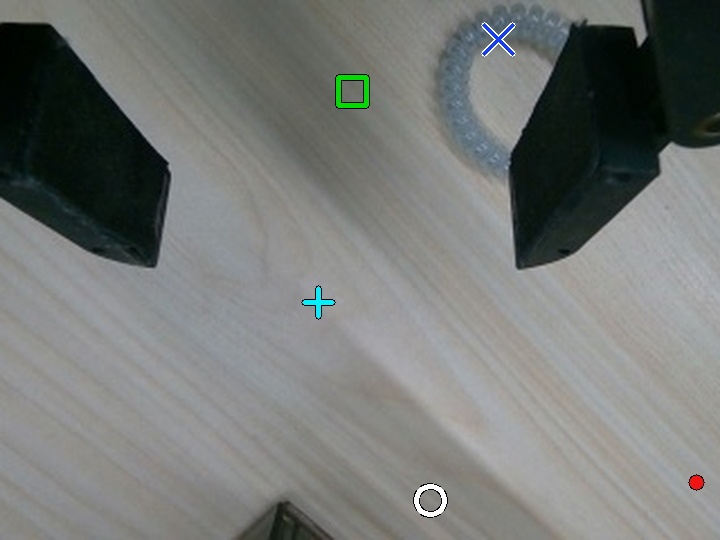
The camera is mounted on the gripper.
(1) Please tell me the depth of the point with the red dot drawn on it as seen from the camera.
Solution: Approximately 6.6 inches
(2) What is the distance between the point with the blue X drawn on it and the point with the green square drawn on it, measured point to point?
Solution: Approximately 1.8 inches
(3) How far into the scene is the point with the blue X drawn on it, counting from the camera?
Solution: Approximately 5.5 inches
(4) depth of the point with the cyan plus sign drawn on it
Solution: Approximately 6.2 inches
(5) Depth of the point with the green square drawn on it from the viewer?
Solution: Approximately 5.7 inches
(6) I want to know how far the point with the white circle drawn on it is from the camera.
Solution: Approximately 6.7 inches
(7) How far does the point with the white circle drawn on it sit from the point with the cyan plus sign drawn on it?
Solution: Approximately 3.2 inches
